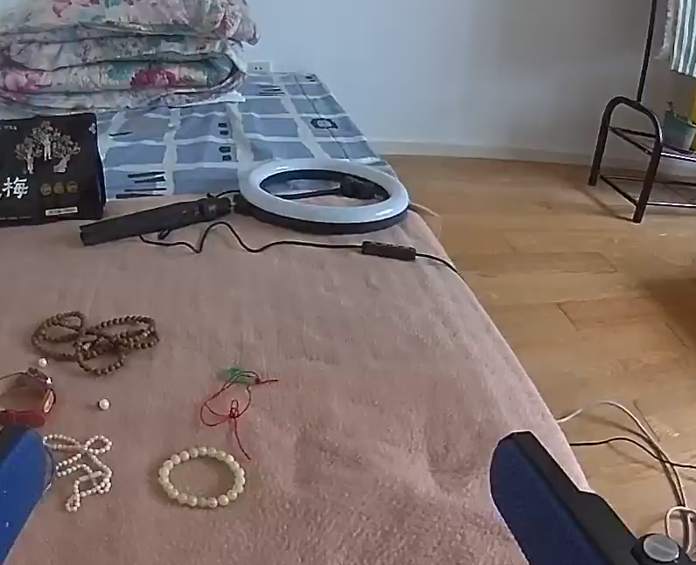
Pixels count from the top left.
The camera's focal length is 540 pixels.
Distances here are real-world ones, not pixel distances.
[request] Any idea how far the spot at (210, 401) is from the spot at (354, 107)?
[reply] 161.8 centimetres.
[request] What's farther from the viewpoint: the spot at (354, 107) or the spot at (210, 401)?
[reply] The spot at (354, 107).
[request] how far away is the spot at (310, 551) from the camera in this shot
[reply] 33.6 centimetres.
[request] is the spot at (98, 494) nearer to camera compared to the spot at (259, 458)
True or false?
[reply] True.
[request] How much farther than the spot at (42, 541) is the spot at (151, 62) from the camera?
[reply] 90.4 centimetres.
